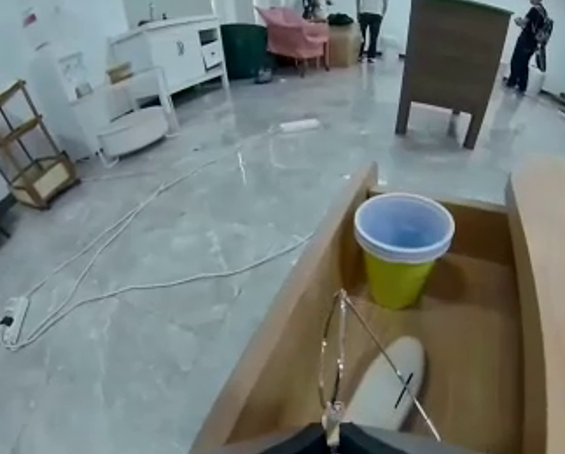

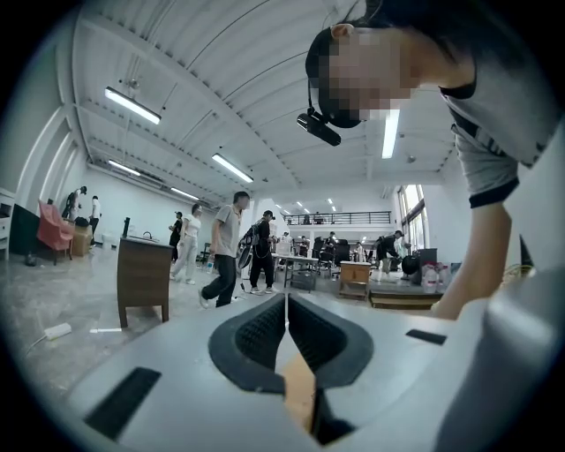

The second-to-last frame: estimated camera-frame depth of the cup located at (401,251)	15.7 centimeters
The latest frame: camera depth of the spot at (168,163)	299.5 centimeters
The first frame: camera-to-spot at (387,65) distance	398.8 centimeters
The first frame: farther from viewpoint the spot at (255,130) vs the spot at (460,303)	The spot at (255,130)
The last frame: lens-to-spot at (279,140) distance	228.3 centimeters
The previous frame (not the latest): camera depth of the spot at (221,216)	96.5 centimeters
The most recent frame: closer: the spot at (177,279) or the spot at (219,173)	The spot at (177,279)
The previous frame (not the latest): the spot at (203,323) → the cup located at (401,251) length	58.2 centimeters
